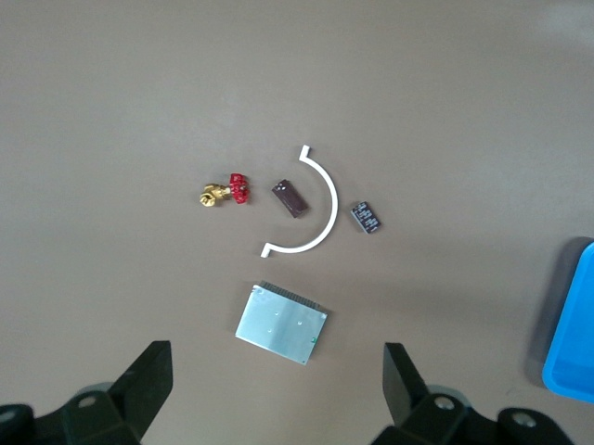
The blue tray at (577, 352) — depth? Answer in inches. 23.4
The spot at pixel (458, 72) — depth? Answer in inches. 22.1
Determine whether the brown cylinder at (289, 197) is positioned at a distance of less than 10 inches from the camera. True or false? False.
Give an estimate of the distance between the brown cylinder at (289, 197) and the spot at pixel (567, 131). Answer in inches. 17.7
Estimate, in the real 3D scene, the distance from the spot at pixel (434, 209) to the spot at pixel (520, 362). Answer in inches. 11.9
Distance of the spot at pixel (567, 131) from the lens? Answer in inches. 22.0
Depth to the spot at pixel (520, 362), please. Answer in inches. 23.9
